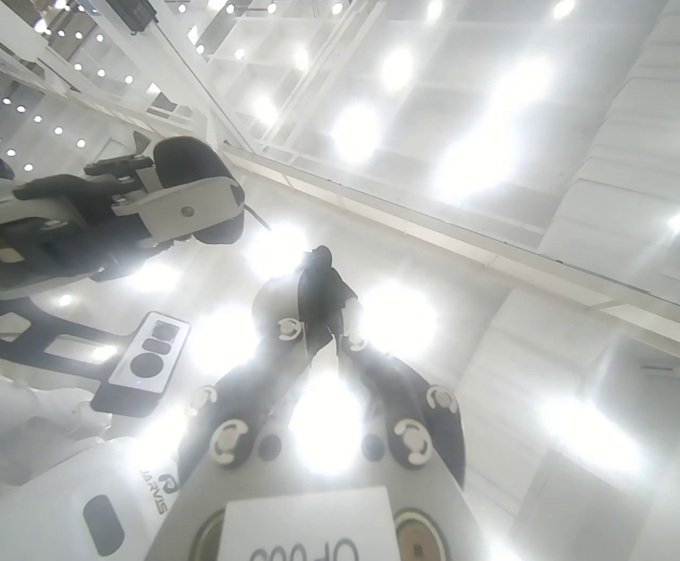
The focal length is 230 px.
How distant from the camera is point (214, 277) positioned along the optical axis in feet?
14.031

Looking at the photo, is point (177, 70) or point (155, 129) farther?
point (155, 129)

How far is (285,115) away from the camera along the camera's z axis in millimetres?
4582

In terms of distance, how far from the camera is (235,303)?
4143 mm

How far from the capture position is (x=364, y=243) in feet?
14.674

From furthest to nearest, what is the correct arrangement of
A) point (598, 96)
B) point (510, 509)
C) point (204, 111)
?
1. point (204, 111)
2. point (510, 509)
3. point (598, 96)

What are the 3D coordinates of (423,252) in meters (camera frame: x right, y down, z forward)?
(1.737, -0.472, 4.273)

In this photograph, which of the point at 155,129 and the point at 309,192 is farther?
the point at 155,129

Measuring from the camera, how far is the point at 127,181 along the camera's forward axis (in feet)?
0.352

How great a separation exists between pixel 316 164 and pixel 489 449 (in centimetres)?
574.4

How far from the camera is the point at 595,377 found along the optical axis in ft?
12.209

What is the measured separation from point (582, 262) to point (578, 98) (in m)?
2.434

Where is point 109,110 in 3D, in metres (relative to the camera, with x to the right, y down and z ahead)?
(-4.630, -3.576, 5.044)

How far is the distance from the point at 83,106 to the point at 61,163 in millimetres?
1380

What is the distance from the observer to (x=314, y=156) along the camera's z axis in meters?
4.411

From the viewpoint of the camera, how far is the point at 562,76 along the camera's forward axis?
355.0 centimetres

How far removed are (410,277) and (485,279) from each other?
122.3cm

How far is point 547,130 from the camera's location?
3565 millimetres

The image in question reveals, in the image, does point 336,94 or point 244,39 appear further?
point 244,39

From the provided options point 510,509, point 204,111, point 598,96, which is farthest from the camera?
point 204,111

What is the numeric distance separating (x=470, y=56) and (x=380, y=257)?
3518 millimetres

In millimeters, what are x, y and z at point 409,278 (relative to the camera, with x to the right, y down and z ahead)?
(1499, -11, 4304)

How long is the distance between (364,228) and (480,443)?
4180mm
